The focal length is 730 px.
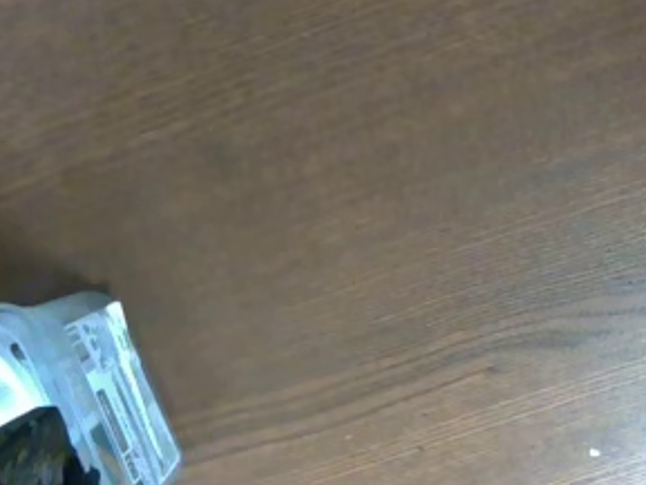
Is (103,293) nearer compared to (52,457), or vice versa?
(52,457)

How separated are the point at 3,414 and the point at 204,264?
0.415 feet

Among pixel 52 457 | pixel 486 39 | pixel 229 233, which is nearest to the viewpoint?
pixel 52 457

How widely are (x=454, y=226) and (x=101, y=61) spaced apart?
0.677 ft

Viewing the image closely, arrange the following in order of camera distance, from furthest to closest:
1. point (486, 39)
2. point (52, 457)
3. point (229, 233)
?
point (229, 233)
point (486, 39)
point (52, 457)

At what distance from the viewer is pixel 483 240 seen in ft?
1.23

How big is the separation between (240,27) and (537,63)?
0.16m

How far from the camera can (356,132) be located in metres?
0.38

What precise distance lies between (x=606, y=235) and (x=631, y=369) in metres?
0.07

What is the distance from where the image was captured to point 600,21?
35.1 cm

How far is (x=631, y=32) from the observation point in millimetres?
349

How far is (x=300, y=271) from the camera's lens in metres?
0.39

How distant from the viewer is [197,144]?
1.291 ft

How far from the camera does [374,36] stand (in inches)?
14.59

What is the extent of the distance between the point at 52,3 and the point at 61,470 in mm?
358

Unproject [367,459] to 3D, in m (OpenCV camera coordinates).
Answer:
(0.026, 0.116, 0.402)

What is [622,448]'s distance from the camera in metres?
0.38

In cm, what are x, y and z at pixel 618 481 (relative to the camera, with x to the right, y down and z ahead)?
(15.9, 12.8, 38.1)

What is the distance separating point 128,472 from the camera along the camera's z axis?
0.36m

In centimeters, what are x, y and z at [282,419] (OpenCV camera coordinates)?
(-2.0, 9.4, 40.7)

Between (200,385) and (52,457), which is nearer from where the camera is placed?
(52,457)

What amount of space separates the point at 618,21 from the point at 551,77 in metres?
0.04

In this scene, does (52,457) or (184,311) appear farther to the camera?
(184,311)
